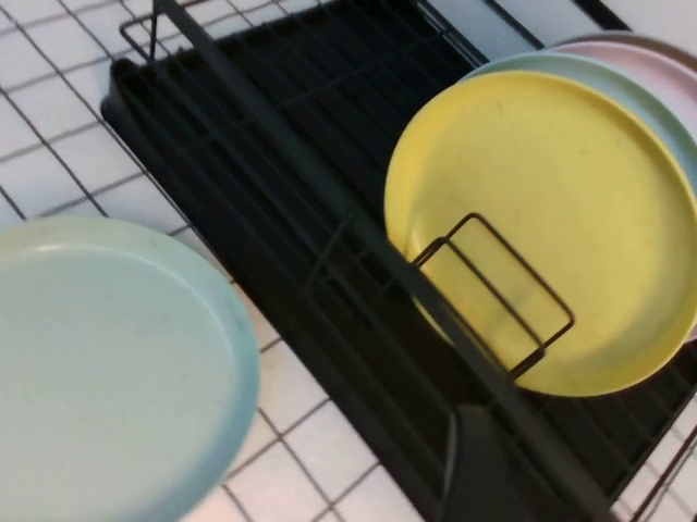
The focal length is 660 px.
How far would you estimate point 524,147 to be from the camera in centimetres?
37.6

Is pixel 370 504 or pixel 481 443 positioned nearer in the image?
pixel 481 443

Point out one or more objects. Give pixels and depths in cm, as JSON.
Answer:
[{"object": "rack", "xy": [273, 173], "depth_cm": 48.2}]

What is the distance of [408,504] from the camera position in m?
0.415

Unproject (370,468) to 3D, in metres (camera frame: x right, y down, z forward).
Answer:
(0.020, 0.127, 0.418)

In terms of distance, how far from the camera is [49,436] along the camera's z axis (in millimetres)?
354

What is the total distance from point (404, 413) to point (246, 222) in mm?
163

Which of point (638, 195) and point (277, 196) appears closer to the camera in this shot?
point (638, 195)

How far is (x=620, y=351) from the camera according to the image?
14.85 inches

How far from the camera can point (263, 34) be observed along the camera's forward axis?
54.9 centimetres

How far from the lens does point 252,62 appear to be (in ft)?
1.758

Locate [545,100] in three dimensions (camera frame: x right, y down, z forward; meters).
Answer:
(0.111, -0.091, 0.357)

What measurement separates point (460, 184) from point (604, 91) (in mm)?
102

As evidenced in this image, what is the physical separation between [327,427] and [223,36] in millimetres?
338

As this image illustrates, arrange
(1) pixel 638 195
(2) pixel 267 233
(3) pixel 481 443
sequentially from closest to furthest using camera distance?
(3) pixel 481 443
(1) pixel 638 195
(2) pixel 267 233

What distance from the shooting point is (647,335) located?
1.201 feet

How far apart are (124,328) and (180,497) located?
10.3 cm

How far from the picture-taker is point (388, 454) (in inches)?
16.31
